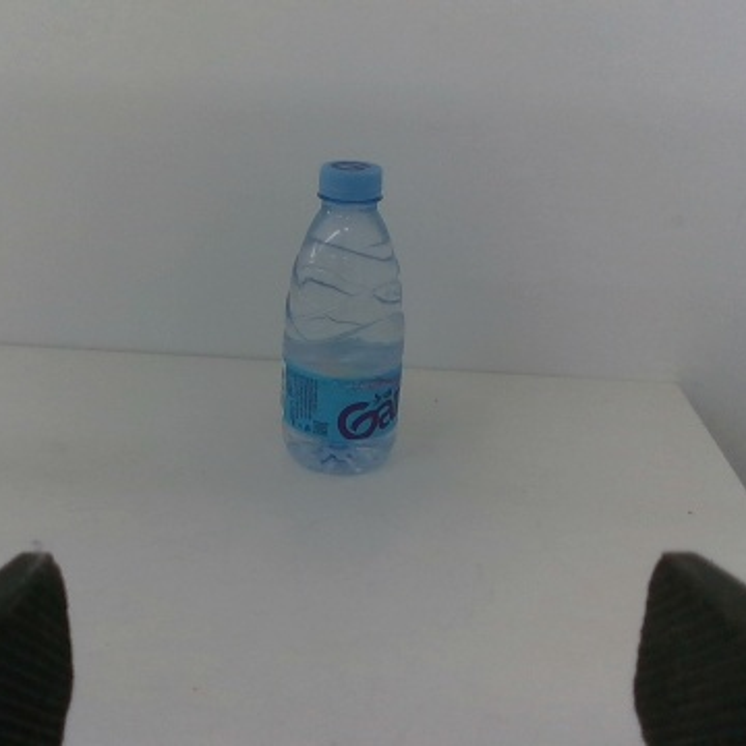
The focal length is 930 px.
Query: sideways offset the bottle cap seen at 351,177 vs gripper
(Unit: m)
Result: 0.015 m right.
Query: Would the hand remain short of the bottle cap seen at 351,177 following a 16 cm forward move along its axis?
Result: yes
